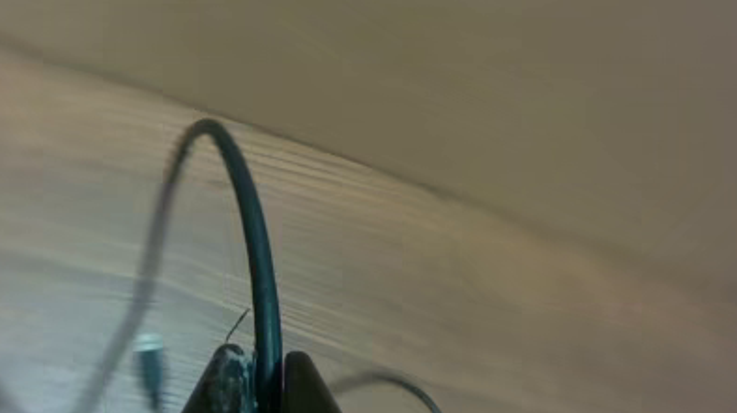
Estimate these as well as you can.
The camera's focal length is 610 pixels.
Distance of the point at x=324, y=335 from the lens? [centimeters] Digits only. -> 46.1
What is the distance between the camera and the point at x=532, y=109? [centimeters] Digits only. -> 46.2
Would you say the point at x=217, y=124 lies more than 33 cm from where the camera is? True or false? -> true
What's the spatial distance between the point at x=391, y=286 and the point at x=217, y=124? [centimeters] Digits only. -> 19.4
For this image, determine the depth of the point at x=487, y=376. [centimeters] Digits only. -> 50.7
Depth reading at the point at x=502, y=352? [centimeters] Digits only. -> 52.2
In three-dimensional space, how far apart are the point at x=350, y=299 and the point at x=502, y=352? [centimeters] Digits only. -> 13.5
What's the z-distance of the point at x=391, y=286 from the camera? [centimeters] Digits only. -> 50.2
